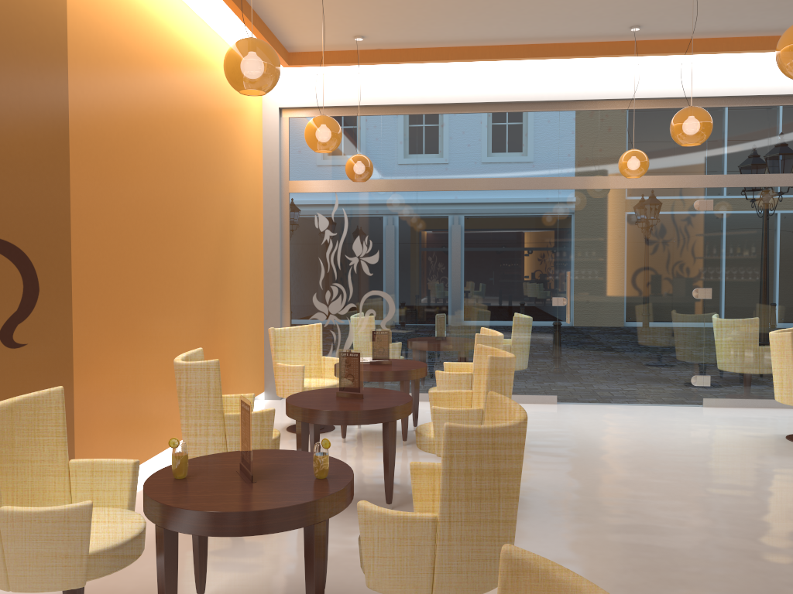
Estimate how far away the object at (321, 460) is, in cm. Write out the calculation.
Opposite edges: (323, 438), (320, 478)
Real size ≈ 17.2 cm
Apparent size = sqrt((323 - 320)^2 + (478 - 438)^2) = 40 px
Focal length ≈ 690 px
Depth = focal length * real size / apparent size = 690 * 17.2 / 40 = 296.7 cm
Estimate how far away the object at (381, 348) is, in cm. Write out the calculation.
Opposite edges: (382, 329), (382, 364)
Real size ≈ 32.9 cm
Apparent size = 364 - 329 = 35 px
Depth = focal length * real size / apparent size = 690 * 32.9 / 35 = 648.6 cm
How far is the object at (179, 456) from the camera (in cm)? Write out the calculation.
Opposite edges: (175, 437), (179, 479)
Real size ≈ 17.5 cm
Apparent size = sqrt((179 - 175)^2 + (479 - 437)^2) = 42 px
Depth = focal length * real size / apparent size = 690 * 17.5 / 42 = 287.5 cm
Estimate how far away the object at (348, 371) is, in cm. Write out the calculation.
Opposite edges: (352, 351), (350, 397)
Real size ≈ 31.5 cm
Apparent size = sqrt((352 - 350)^2 + (397 - 351)^2) = 46 px
Depth = focal length * real size / apparent size = 690 * 31.5 / 46 = 472.5 cm
